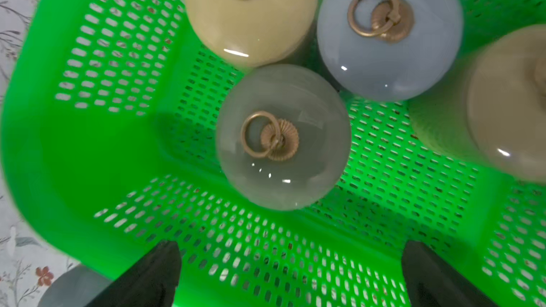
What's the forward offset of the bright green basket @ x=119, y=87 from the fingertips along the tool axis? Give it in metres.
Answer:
about 0.119m
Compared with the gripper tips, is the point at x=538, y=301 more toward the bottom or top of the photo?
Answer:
bottom
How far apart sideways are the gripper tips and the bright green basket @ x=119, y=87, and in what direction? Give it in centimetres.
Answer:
left 13.8cm
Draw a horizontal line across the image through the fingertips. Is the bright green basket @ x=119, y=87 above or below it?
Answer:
above
